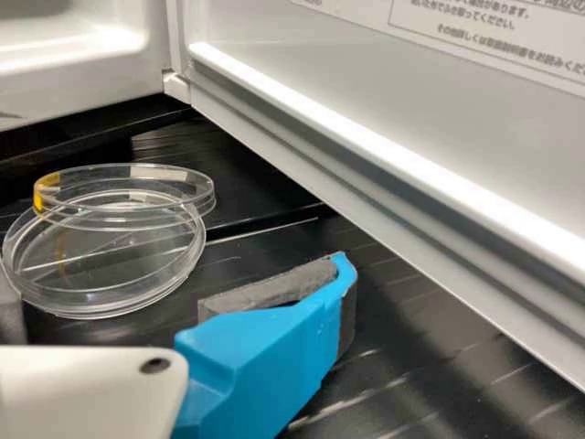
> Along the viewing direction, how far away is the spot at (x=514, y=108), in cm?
Approximately 12.1 cm.
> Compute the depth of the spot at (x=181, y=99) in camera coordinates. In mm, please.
Approximately 313 mm.
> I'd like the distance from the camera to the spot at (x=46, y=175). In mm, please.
Approximately 273 mm.
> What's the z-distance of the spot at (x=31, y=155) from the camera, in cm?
Approximately 25.9 cm.
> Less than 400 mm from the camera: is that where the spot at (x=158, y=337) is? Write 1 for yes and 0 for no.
1
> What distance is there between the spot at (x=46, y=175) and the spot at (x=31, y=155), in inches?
Approximately 0.7 in.
